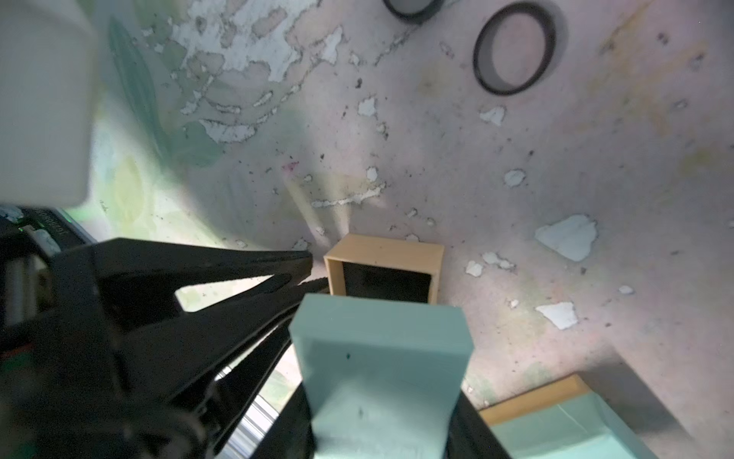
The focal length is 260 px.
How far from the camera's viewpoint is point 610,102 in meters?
0.085

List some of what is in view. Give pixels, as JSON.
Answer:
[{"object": "mint-green square cardboard lid", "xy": [379, 349]}]

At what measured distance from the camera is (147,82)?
0.448ft

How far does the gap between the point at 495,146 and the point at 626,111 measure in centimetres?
3.9

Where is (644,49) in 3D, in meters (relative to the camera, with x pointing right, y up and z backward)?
(0.083, 0.053, -0.079)

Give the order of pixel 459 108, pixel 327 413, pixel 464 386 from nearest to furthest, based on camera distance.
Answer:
pixel 327 413 → pixel 459 108 → pixel 464 386

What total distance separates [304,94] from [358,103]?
1.01 inches

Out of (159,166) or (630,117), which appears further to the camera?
(159,166)

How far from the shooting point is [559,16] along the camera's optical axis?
8.1 centimetres

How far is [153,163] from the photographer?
0.158 m

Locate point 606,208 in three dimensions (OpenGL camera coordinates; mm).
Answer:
(89, 10, -97)

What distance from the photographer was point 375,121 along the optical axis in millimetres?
110

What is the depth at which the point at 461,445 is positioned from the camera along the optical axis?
6.7 cm

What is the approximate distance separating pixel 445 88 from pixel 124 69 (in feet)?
0.549

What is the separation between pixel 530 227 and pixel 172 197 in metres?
0.201

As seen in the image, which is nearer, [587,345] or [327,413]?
[327,413]

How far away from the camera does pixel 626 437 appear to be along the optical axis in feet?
0.346

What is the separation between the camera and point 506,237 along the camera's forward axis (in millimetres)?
112
